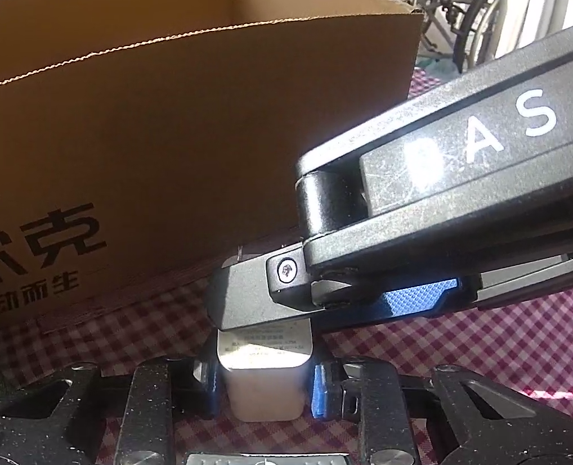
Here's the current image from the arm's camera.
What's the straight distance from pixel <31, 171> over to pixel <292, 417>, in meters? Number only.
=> 0.114
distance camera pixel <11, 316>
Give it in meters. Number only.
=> 0.151
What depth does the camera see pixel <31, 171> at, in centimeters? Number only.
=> 11.8
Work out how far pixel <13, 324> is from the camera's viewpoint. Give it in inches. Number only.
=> 6.1
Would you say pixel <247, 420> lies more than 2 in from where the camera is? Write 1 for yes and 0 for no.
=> 1
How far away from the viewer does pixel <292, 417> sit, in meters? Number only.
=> 0.119
